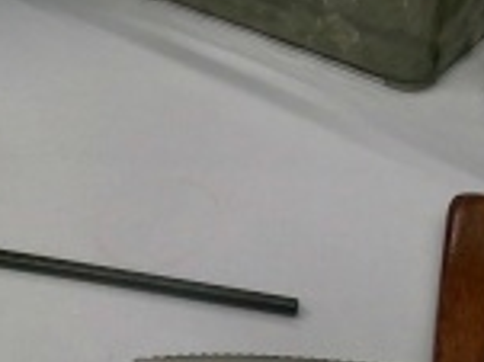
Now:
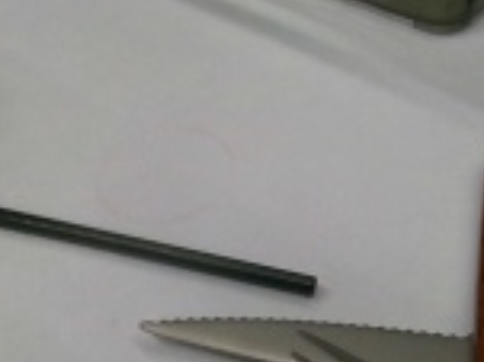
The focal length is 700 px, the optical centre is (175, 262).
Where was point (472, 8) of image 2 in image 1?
[437, 68]
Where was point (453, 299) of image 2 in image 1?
[414, 335]
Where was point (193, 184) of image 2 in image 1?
[183, 230]
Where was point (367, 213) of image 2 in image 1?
[339, 256]
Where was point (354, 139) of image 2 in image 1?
[329, 189]
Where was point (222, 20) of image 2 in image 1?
[211, 78]
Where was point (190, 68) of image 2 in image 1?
[181, 123]
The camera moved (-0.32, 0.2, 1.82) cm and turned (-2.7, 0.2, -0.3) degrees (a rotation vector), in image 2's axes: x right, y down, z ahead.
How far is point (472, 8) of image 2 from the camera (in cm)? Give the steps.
In image 1: (437, 68)
Lens distortion: small
Corrected for the turn = (437, 68) rotated by (2.7, -0.2, 0.3) degrees = (439, 34)
Disparity in x = 439 - 472 = -33 px
Pixels from centre = 439 - 175 = 264 px
Depth = (focal length * move right - pixels from centre * move ahead) / disparity = (700 * (-0.32) - 264 * 1.82) / (-33) = (-224 - 480.48) / (-33) = -704.48 / (-33) = 21.3 cm
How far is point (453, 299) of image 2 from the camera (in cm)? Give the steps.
In image 1: (414, 335)
Lens distortion: small
Corrected for the turn = (414, 335) rotated by (2.7, -0.2, 0.3) degrees = (410, 303)
Disparity in x = 410 - 453 = -43 px
Pixels from centre = 410 - 175 = 235 px
Depth = (focal length * move right - pixels from centre * move ahead) / disparity = (700 * (-0.32) - 235 * 1.82) / (-43) = (-224 - 427.7) / (-43) = -651.7 / (-43) = 15.2 cm
